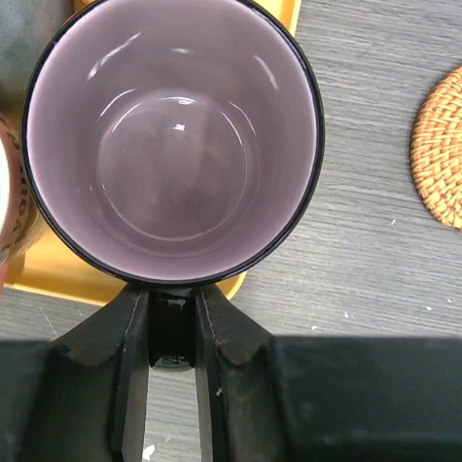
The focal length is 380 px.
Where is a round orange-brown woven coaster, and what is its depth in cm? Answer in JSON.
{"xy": [452, 146], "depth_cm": 19.4}
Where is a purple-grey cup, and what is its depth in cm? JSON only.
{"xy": [174, 126], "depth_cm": 14.7}
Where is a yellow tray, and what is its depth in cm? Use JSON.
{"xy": [51, 271], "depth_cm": 20.6}
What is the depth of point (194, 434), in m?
0.212
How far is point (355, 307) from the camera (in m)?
0.206
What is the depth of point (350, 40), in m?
0.197
